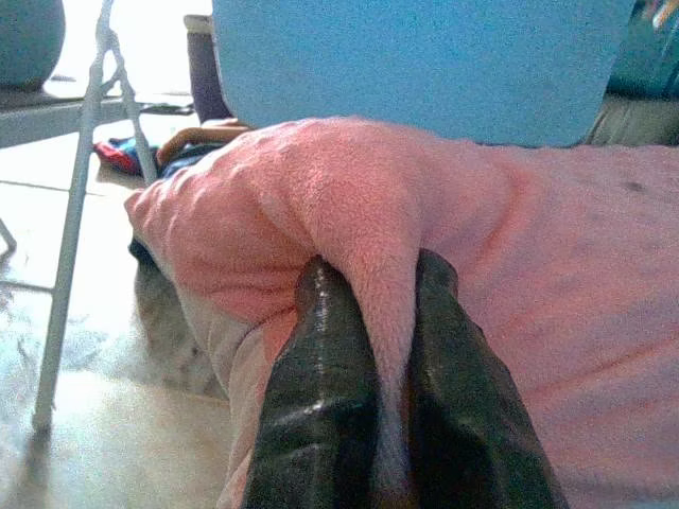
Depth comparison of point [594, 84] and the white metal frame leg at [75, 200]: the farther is the white metal frame leg at [75, 200].
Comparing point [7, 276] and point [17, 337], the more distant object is point [7, 276].
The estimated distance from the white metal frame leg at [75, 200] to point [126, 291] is 0.330 m.
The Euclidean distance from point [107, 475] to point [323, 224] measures 0.620 m.
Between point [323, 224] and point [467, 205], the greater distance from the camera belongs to point [467, 205].
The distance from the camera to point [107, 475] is 0.543 m.
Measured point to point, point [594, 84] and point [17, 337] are 0.901 m apart.
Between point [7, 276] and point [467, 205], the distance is 1.028 m.
